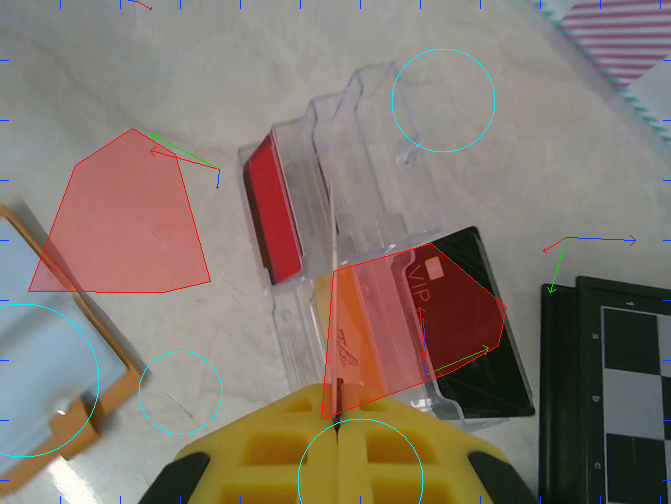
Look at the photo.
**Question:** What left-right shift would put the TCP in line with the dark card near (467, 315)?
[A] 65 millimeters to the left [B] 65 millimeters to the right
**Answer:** [B]

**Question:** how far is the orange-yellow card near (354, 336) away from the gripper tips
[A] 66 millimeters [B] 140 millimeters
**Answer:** [B]

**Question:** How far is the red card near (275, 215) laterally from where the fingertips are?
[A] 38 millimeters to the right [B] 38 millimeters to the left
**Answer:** [B]

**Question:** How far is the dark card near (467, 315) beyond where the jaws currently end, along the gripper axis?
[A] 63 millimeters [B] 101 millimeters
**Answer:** [B]

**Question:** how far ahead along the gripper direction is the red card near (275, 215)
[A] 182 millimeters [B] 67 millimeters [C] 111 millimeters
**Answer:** [A]

